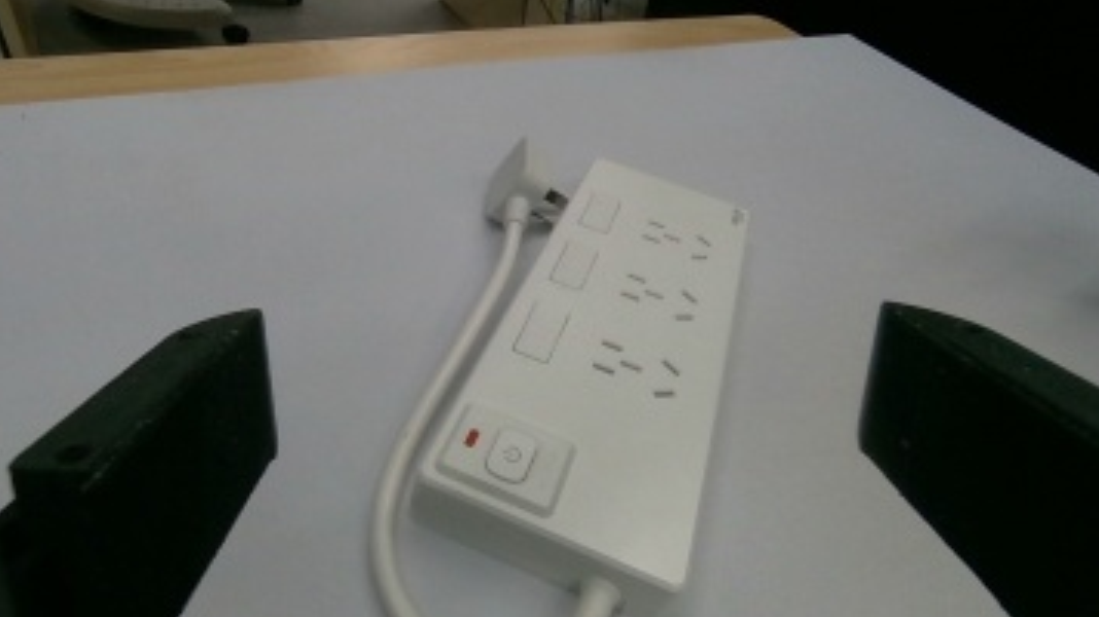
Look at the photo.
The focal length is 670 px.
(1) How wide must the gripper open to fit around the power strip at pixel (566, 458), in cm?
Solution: 8.5 centimetres
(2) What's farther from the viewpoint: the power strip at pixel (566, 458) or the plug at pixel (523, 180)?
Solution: the plug
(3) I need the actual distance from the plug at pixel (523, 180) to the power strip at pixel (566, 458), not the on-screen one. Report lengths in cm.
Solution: 14.7 centimetres
